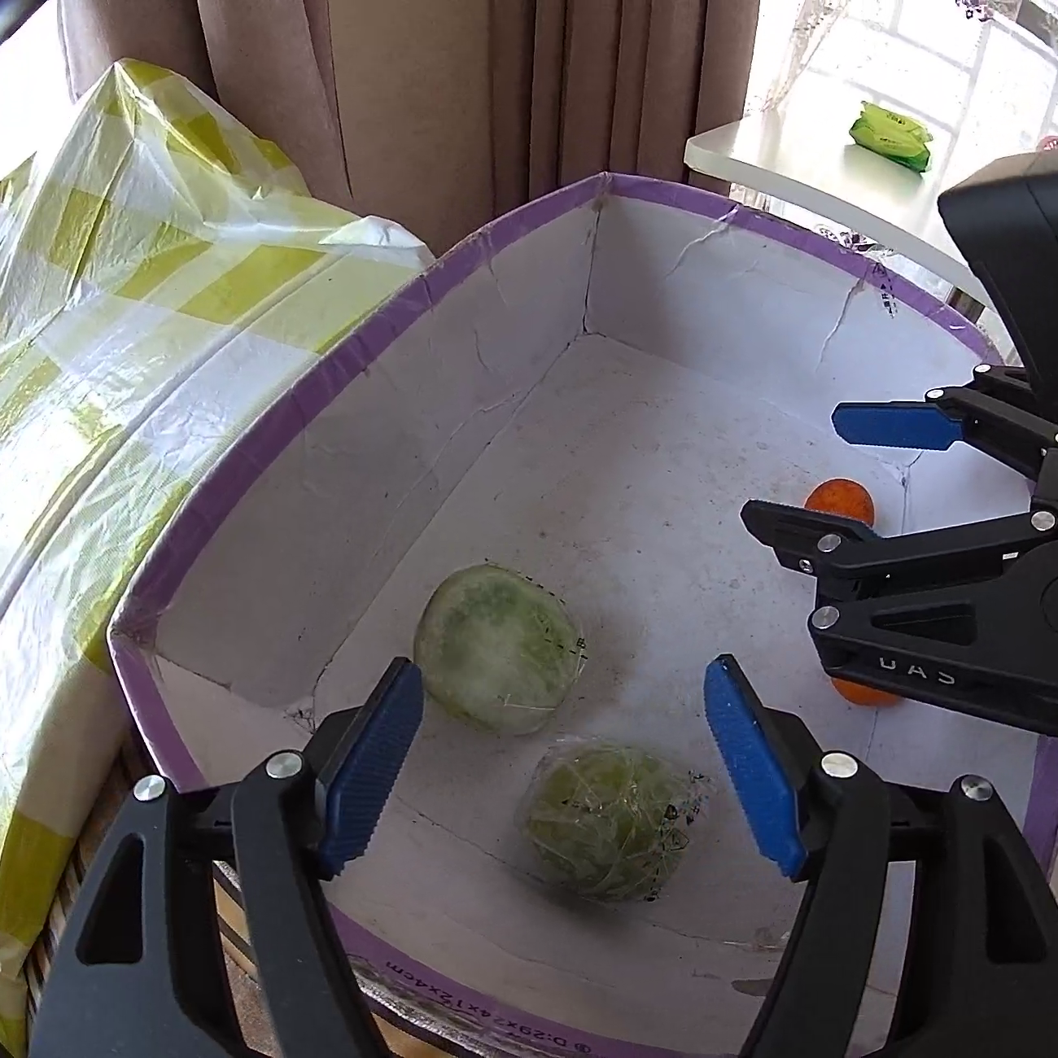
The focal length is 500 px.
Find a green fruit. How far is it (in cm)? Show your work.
Position in the image: (499, 648)
Endpoints: (425, 608), (567, 694)
Apparent size = √((567 - 425)² + (694 - 608)²) = 166 px
Physical size ≈ 5.9 cm
Distance = focal length · physical size / apparent size = 500 · 5.9 / 166 = 17.8 cm
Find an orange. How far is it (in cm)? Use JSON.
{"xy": [842, 497], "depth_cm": 18.8}
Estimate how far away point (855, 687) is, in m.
0.179
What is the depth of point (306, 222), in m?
0.185
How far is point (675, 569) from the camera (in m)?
0.231
